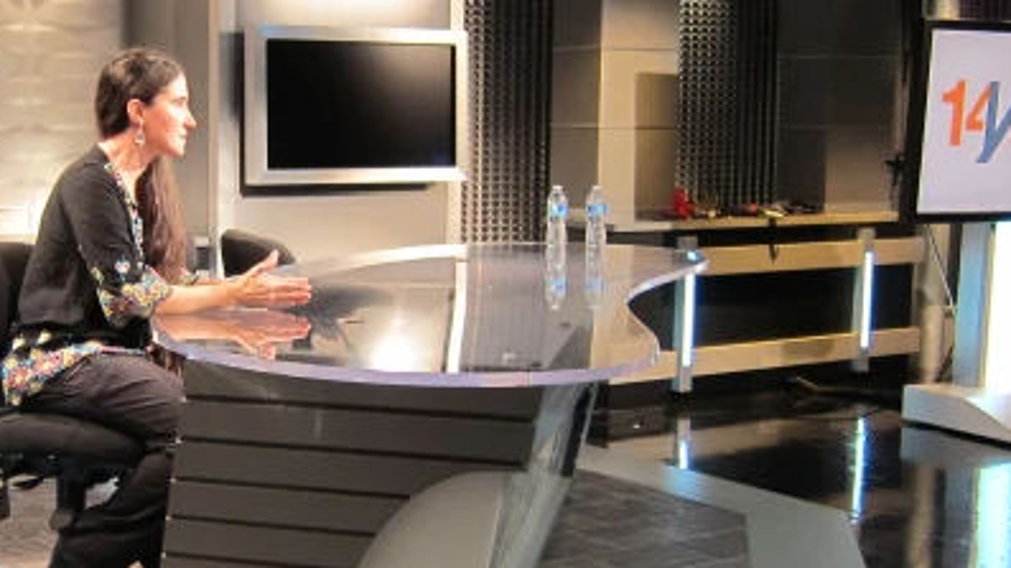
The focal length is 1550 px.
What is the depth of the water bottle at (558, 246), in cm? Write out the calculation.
Opposite edges: (557, 185), (555, 307)
Physical span ≈ 37.5 cm
Apparent span = √((557 − 555)² + (307 − 185)²) = 122 px
Depth = focal length × physical span ÷ apparent span = 1550 × 37.5 ÷ 122 = 476.4 cm
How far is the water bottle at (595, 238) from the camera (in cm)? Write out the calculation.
Opposite edges: (596, 185), (596, 307)
Physical span ≈ 37.6 cm
Apparent span = 307 − 185 = 122 px
Depth = focal length × physical span ÷ apparent span = 1550 × 37.6 ÷ 122 = 477.7 cm
